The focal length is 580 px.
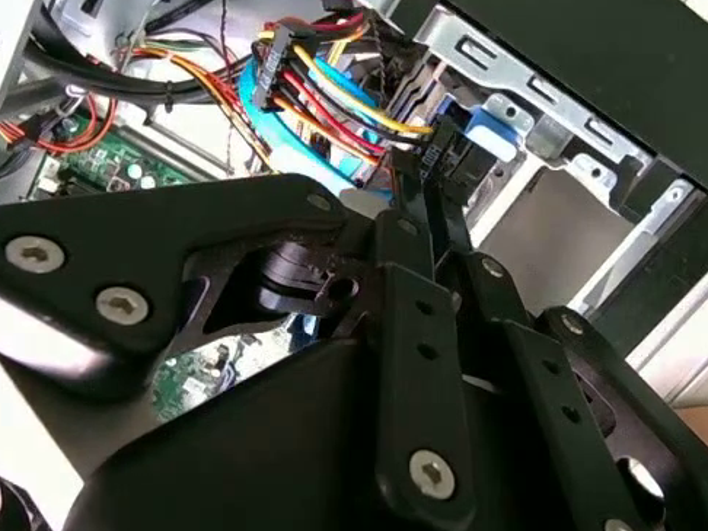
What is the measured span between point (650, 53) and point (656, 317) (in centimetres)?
8.8

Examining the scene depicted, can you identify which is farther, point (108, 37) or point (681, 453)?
point (108, 37)

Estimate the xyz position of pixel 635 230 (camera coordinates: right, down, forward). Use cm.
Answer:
(9.4, -1.2, 18.7)

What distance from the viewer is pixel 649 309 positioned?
0.624 ft

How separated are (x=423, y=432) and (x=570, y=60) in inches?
5.12

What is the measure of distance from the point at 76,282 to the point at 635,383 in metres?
0.099

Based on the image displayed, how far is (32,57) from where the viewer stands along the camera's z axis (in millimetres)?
223

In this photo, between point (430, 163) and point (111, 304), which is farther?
point (430, 163)

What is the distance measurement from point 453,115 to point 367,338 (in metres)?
0.122

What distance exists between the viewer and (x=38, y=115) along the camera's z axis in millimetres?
299

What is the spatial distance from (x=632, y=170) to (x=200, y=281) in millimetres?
147

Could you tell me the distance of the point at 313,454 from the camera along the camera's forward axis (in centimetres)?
6.9

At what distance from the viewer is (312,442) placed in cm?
7.0

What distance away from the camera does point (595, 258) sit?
0.679 ft

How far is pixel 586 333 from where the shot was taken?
121mm

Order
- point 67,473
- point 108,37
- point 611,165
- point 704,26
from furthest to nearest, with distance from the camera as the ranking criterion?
1. point 108,37
2. point 611,165
3. point 704,26
4. point 67,473

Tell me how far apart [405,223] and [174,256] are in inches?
2.15

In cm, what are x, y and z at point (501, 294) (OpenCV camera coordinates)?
(3.1, 0.6, 11.8)

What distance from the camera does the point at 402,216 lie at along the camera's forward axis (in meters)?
0.123

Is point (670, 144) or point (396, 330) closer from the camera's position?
point (396, 330)

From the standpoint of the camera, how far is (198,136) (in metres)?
0.345

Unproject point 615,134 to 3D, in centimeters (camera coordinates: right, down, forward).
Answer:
(8.1, -4.0, 17.1)

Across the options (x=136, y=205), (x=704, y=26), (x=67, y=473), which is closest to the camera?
(x=67, y=473)
